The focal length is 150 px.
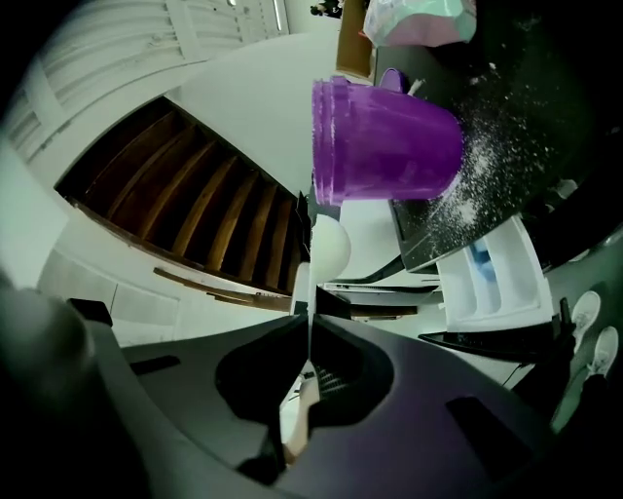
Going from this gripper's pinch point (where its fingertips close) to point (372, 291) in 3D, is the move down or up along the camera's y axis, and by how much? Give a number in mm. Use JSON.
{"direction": "down", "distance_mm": 174}

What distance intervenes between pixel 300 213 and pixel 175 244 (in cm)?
92.3

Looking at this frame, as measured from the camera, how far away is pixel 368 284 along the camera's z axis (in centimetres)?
59.3

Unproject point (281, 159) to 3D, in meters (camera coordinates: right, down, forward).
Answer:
(-0.309, -0.889, 1.410)

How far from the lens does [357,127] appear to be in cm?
10.4

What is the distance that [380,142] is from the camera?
0.364ft

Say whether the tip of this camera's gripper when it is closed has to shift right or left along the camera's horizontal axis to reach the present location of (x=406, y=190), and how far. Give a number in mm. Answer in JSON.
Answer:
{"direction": "right", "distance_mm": 123}

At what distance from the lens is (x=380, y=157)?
0.398 feet

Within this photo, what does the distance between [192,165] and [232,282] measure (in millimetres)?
1008

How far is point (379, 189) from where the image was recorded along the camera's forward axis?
0.512 feet

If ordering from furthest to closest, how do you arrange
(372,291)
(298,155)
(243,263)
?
(298,155)
(243,263)
(372,291)

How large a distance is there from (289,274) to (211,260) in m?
0.829

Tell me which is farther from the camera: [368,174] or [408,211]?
[408,211]

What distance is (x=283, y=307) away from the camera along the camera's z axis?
1.514 m

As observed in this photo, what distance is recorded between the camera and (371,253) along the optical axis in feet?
1.617

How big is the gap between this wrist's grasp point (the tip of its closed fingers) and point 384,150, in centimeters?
15.9

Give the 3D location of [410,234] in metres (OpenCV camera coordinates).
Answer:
(0.180, -0.017, 0.237)

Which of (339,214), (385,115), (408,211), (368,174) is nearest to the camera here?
(385,115)

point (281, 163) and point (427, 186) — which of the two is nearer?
point (427, 186)

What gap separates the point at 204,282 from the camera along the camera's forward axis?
3.601 feet

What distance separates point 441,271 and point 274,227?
158.3 cm

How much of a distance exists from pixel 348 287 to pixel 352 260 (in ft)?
0.626

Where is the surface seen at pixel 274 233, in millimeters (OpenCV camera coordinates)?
(-411, -113, 1595)

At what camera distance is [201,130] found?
3.304 ft

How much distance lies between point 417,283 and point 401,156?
2.034 feet

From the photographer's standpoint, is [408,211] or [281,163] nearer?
[408,211]

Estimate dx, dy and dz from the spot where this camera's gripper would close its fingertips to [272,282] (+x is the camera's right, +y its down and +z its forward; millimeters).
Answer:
(-361, 311, 1229)
